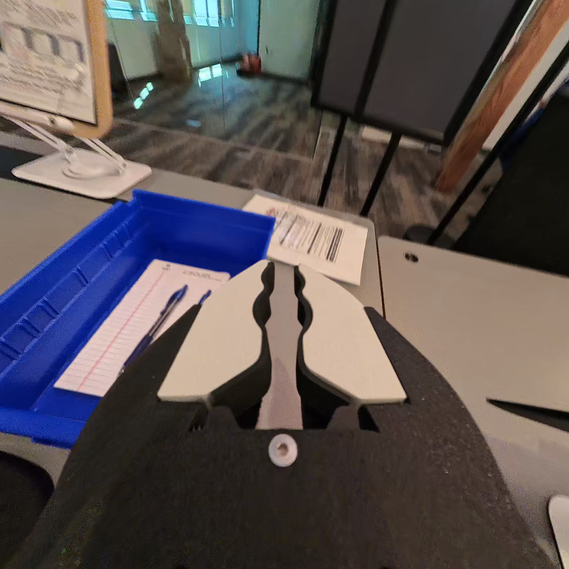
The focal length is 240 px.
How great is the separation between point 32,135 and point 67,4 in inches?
114.38

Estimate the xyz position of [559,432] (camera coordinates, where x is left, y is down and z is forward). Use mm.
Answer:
(-380, 204, 329)

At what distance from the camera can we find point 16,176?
19.30 inches

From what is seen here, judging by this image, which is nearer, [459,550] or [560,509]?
[459,550]

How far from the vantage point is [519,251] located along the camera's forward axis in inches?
28.20

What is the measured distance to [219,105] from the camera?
3683mm

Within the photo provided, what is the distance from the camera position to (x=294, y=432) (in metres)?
0.05

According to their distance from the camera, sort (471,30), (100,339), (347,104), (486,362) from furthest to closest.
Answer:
(347,104), (471,30), (486,362), (100,339)

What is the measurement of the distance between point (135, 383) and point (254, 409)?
0.23 m

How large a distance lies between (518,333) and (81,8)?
2.773ft

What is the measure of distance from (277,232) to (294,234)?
35mm

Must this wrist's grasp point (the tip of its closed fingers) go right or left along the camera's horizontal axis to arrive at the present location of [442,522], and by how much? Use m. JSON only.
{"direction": "right", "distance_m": 0.027}

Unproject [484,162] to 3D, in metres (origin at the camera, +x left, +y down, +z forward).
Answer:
(-1.111, -0.677, 1.325)

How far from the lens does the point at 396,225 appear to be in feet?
6.40

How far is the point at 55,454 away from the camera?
0.729 feet

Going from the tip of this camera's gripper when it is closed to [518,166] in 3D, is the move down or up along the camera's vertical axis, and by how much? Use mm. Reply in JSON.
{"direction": "up", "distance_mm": 302}

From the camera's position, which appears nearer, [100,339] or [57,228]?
[100,339]

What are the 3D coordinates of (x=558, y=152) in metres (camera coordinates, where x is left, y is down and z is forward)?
(-0.694, -0.334, 0.604)

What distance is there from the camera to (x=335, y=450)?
0.05 meters

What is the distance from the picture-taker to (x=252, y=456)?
0.05 m

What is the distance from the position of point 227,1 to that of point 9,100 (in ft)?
23.71

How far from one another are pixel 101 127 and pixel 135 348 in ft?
1.18

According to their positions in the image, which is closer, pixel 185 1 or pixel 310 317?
pixel 310 317

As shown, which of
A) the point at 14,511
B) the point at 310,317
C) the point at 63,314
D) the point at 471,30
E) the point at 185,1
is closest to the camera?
the point at 310,317

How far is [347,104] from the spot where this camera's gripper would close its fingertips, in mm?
907

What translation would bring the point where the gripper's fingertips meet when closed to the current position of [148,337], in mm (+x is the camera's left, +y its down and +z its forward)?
(165, 75, 150)

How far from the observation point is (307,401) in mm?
75
